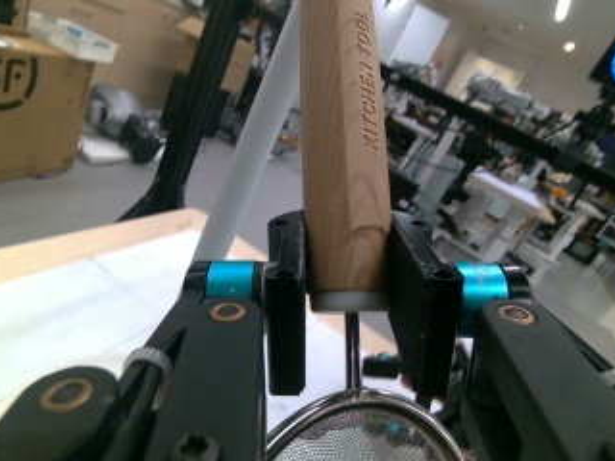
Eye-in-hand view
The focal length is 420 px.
Which lies at a shorter distance from the camera: the point at [600, 64] or the point at [273, 25]? -> point at [600, 64]
Let me know the depth of the point at [508, 56]. Use metres. -> 4.90
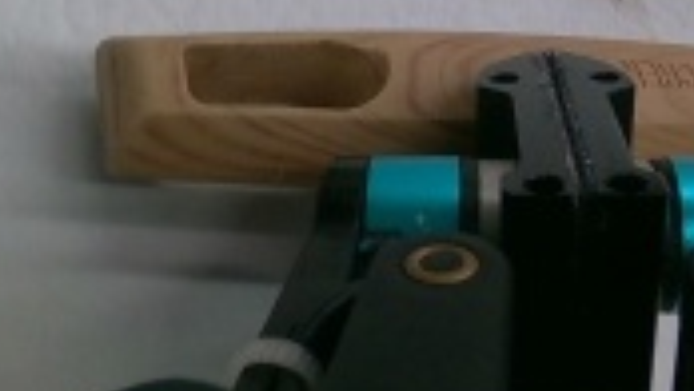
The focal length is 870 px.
Which lies at a shorter distance from the camera: the point at [476, 17] or the point at [560, 309]? -> point at [560, 309]
Let me know the depth of the point at [516, 113]. Use metres. -> 0.09
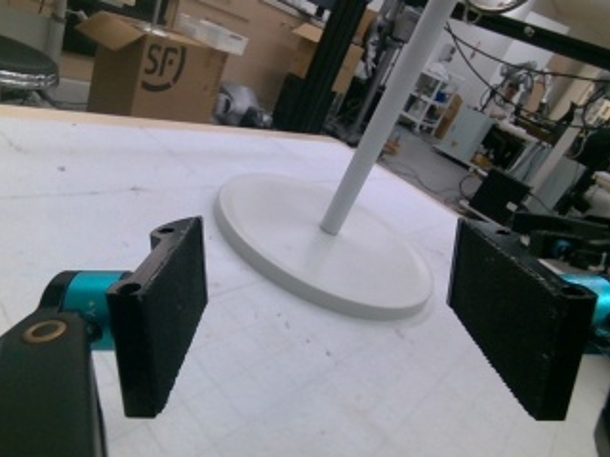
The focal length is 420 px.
Which lies at a shorter distance from the camera: the point at [126, 303] or the point at [241, 265]? -> point at [126, 303]
Let me know the depth of the point at [4, 162]. Use metres. -> 0.29
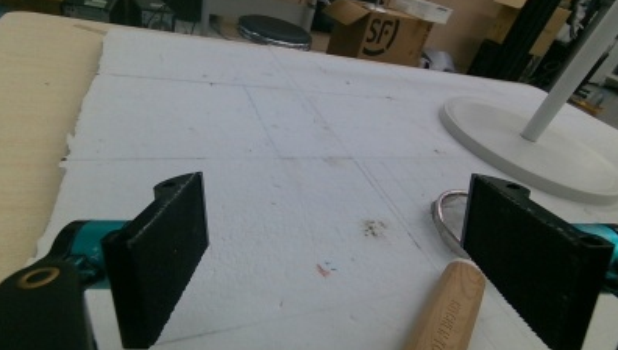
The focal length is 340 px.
Which lies at a shorter distance from the camera: the point at [181, 117] or the point at [24, 150]? -> point at [24, 150]
Let me know the depth of the point at [230, 238]. Use metres. -> 0.18
